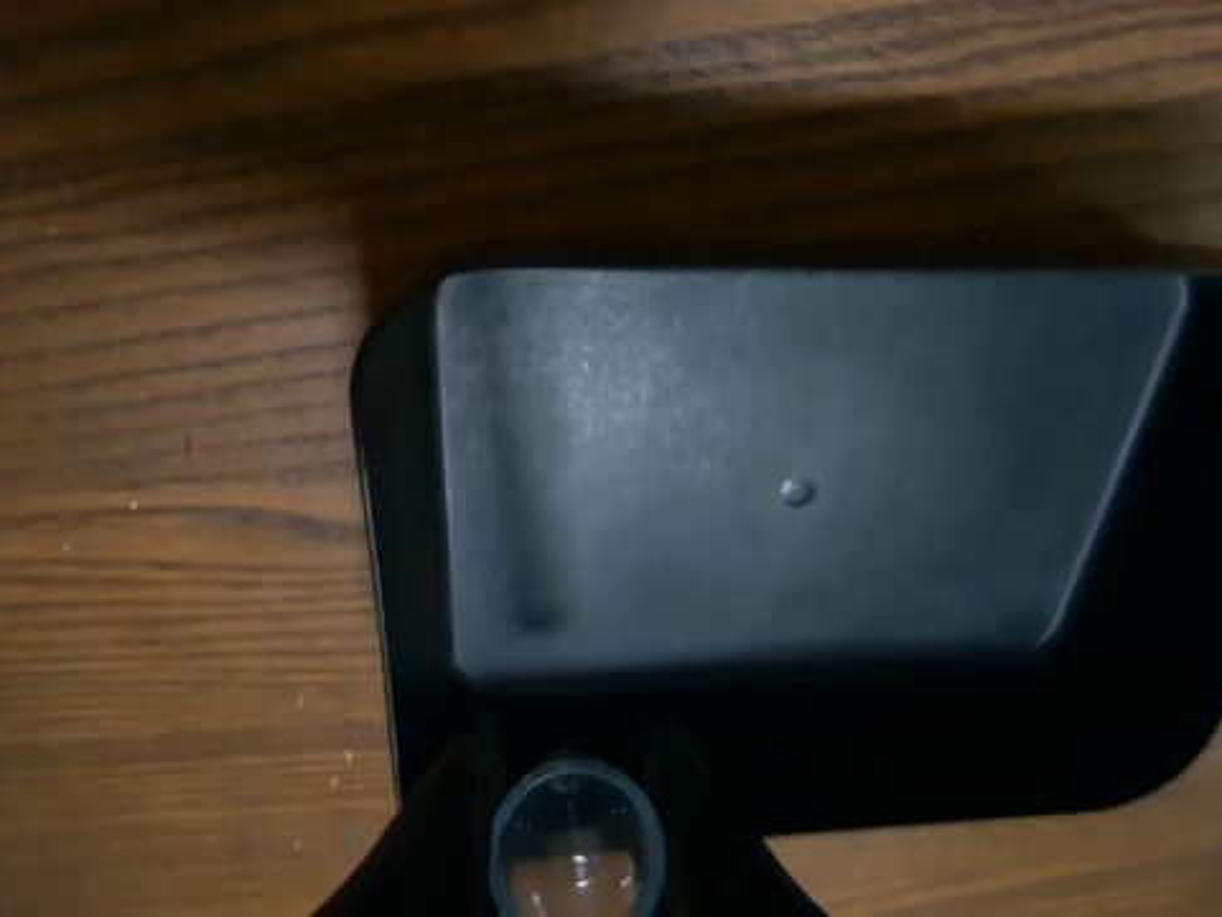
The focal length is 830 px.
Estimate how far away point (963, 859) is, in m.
0.270
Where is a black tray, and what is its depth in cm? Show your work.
Pixel: (879, 523)
Opposite edges: (877, 273), (877, 824)
Size in pixels = 824 - 273 = 551 px
True size ~ 12.5 cm
Distance from the camera = focal length * true size / size in pixels = 830 * 12.5 / 551 = 18.8 cm
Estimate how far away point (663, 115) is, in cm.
14.9
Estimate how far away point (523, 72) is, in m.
0.144
